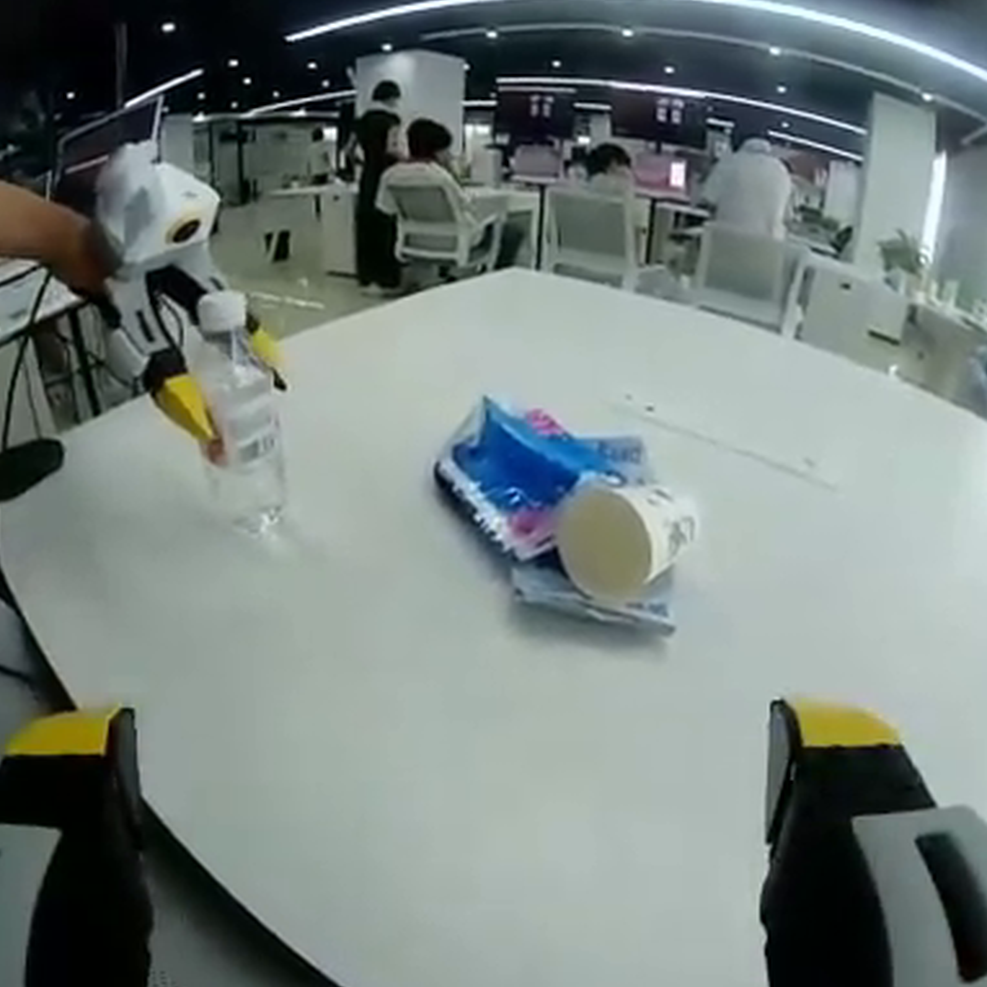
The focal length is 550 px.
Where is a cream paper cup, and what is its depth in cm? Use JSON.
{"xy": [621, 533], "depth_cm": 30.4}
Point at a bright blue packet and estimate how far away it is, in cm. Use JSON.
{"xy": [518, 463], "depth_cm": 40.6}
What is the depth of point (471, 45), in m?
4.627
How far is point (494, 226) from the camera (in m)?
3.168
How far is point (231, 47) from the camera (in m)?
4.118
